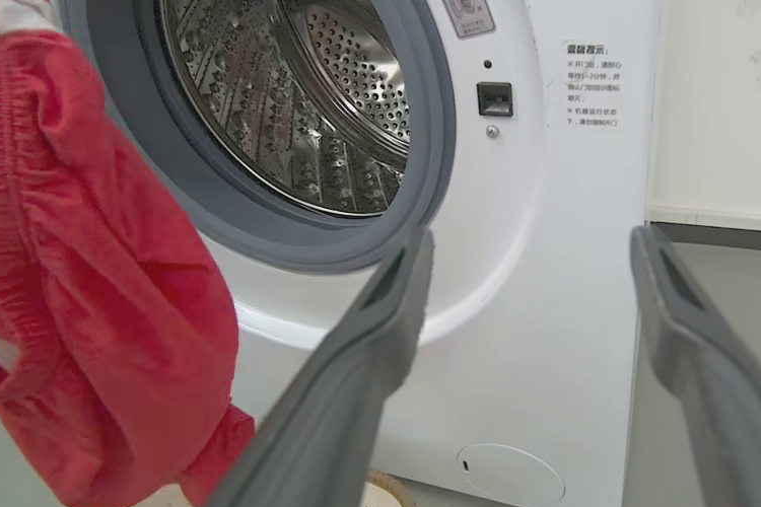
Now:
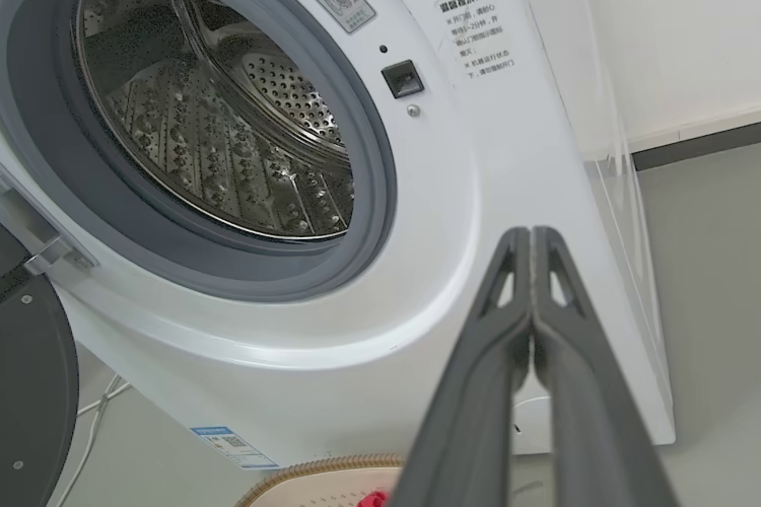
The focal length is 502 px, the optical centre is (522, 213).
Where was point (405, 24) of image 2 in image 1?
[520, 49]
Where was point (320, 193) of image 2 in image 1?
[337, 162]
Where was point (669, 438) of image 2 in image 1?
out of view
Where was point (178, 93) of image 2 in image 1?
[234, 20]
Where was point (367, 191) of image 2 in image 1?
[415, 187]
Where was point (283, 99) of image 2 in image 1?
[333, 59]
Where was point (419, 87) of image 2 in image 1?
[507, 112]
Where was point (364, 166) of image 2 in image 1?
[422, 165]
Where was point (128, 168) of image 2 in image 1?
[167, 81]
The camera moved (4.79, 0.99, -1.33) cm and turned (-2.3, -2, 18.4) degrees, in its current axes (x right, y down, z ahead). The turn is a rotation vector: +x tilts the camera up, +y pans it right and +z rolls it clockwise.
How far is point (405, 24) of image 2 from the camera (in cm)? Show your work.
Same point in image 1: (520, 49)
Lens distortion: small
With the camera's turn undone = (520, 49) rotated by (2.3, 2, -18.4) degrees = (482, 33)
Shift in x = 482 - 405 = 77 px
Pixels from centre = 482 - 522 = -40 px
Depth = (focal length * move right - pixels from centre * move ahead) / shift = (502 * 4.79 - (-40) * (-1.33)) / 77 = (2404.58 - 53.2) / 77 = 2351.38 / 77 = 30.5 cm
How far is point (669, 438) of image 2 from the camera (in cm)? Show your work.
Same point in image 1: out of view, so can't triangulate
Depth: about 53.1 cm
